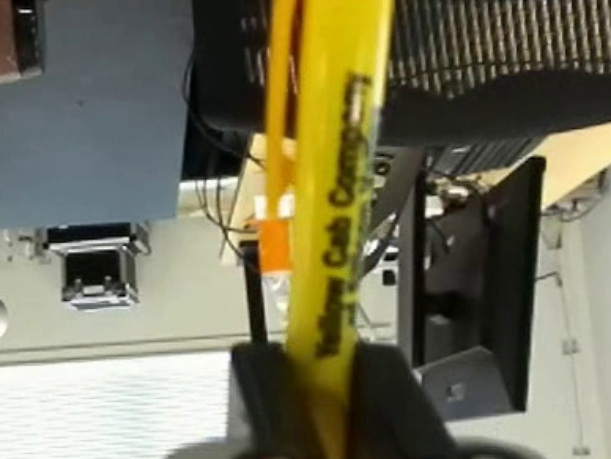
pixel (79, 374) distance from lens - 221.2 inches
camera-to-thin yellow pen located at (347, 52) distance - 5.9 inches
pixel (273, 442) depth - 5.3 inches
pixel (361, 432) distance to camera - 6.2 inches
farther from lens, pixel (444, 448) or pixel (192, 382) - Pixel (192, 382)
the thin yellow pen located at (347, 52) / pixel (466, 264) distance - 78.8 inches
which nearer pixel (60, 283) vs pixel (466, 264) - Pixel (466, 264)
